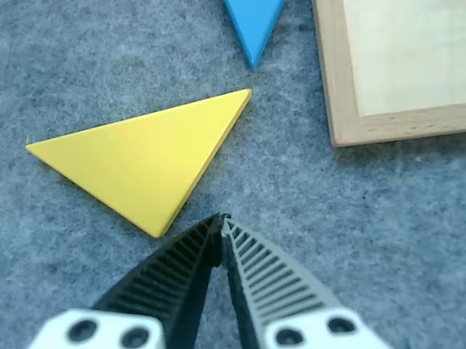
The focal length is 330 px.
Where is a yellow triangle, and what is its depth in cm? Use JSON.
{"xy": [141, 163], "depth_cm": 12.4}
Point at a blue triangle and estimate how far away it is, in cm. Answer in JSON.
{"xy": [255, 17], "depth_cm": 12.3}
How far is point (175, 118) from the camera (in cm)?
12.5
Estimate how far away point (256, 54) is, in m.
0.124
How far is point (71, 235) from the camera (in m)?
0.135
